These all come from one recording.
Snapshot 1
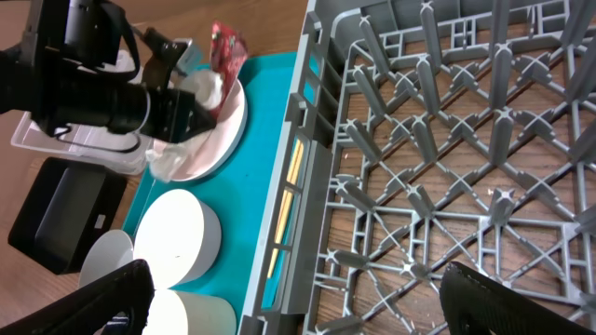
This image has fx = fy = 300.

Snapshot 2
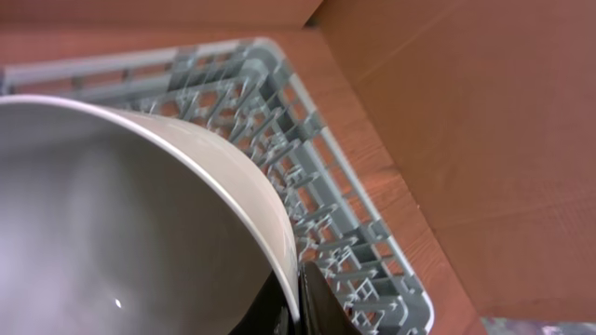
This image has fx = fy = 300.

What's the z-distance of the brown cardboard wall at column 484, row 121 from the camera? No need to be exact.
50 centimeters
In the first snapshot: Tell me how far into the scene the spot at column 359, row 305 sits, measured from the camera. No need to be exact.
27 centimeters
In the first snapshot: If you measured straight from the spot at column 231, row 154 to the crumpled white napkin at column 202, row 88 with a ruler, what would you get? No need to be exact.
10 centimeters
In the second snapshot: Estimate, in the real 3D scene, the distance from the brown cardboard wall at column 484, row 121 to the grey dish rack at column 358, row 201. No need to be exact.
26 centimeters
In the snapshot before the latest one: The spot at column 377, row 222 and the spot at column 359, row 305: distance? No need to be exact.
8 centimeters
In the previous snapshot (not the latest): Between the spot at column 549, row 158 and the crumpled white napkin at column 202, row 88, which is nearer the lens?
The spot at column 549, row 158
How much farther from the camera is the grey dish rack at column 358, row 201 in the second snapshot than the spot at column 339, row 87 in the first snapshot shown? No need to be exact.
9 centimeters
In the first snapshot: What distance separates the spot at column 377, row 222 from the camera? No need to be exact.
29 centimeters
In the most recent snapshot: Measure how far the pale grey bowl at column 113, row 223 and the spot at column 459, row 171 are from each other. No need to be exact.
57 centimeters
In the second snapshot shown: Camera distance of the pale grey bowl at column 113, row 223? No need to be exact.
14 centimeters
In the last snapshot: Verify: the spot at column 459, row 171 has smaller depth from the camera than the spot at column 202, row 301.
Nope
